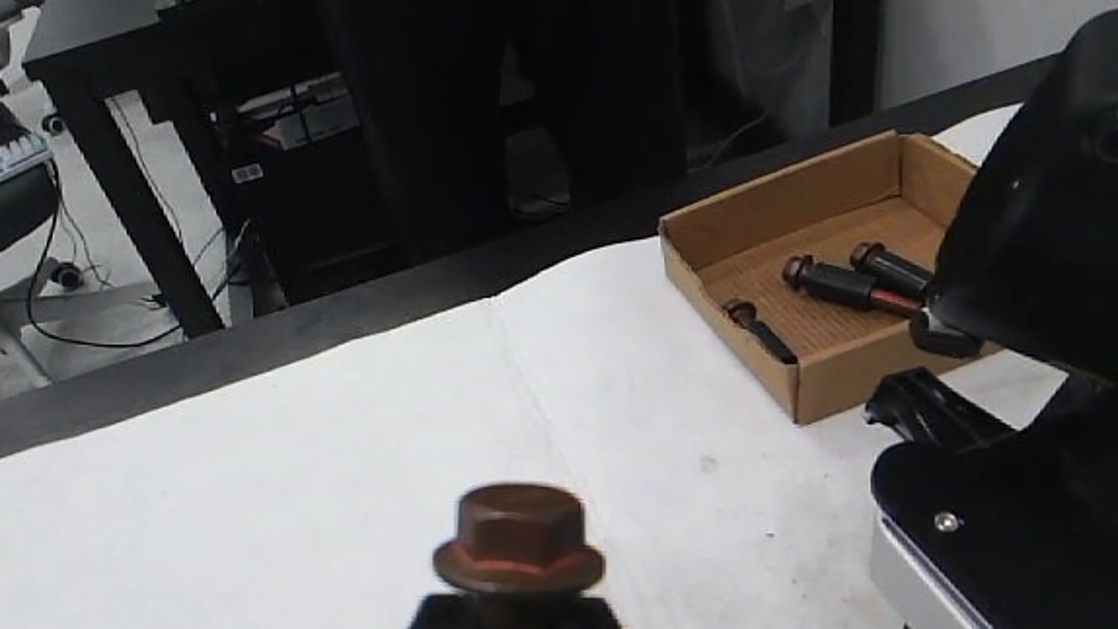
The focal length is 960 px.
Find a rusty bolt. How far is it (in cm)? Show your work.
Position in the image: (521, 544)
Opposite edges: (450, 541), (585, 541)
Size in the image = 585 - 450 = 135 px
Actual size: about 1.6 cm
Distance = focal length * actual size / size in the image = 960 * 1.6 / 135 = 11.4 cm
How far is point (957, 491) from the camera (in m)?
0.222
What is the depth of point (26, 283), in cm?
196.7
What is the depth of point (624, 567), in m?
0.414
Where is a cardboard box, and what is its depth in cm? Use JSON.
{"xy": [893, 187], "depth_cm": 56.6}
